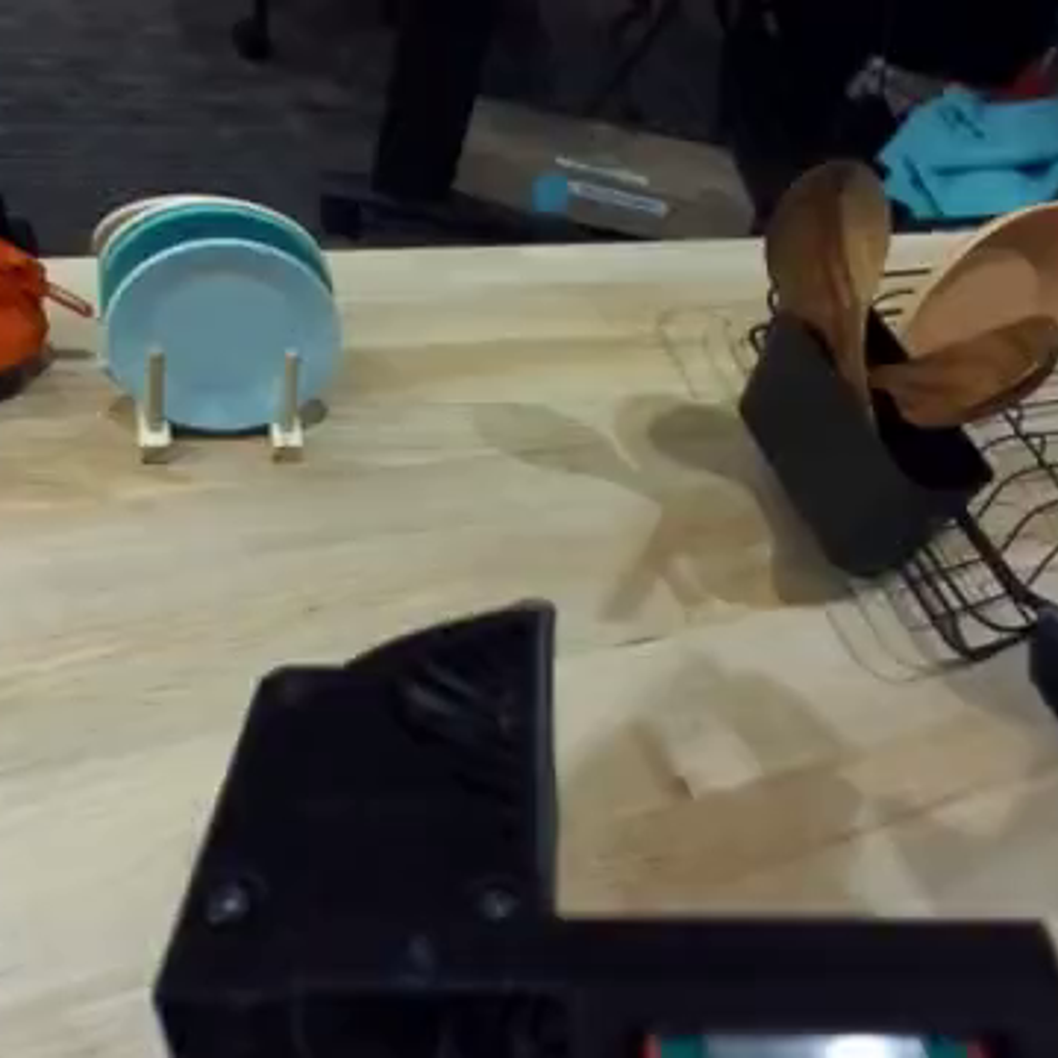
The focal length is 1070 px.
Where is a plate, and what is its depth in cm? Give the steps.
Pixel: (224, 304)
Edges: (110, 335), (339, 335)
Apparent size = 339 - 110 = 229 px
True size ~ 11.0 cm
Distance from the camera = focal length * true size / apparent size = 1070 * 11.0 / 229 = 51.4 cm
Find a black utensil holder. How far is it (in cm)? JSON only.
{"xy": [877, 480], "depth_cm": 57.2}
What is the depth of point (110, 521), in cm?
54.0
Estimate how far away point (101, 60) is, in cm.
208.3
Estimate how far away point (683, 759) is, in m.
0.56
